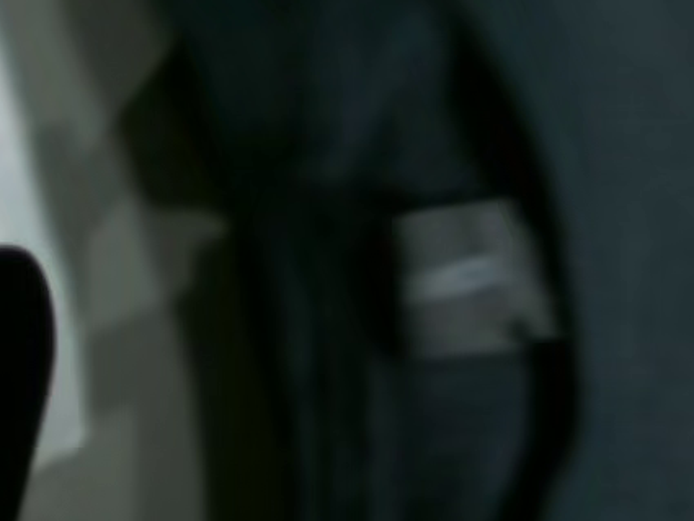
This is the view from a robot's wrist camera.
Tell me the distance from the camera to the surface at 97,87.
158 mm
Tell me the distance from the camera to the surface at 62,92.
154 mm
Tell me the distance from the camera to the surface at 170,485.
154 mm
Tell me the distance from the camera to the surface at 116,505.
148 mm
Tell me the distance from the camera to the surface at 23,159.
148 mm
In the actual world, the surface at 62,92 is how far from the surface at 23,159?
14 mm
